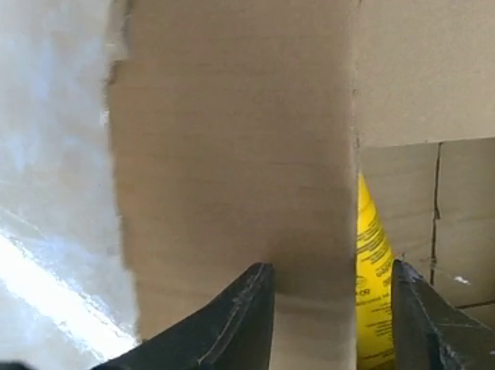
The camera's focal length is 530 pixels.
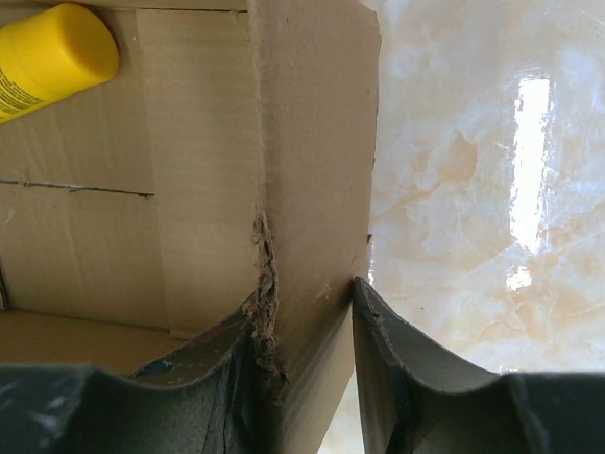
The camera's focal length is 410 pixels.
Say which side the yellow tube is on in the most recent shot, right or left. Left
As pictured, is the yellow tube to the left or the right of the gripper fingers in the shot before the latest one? Right
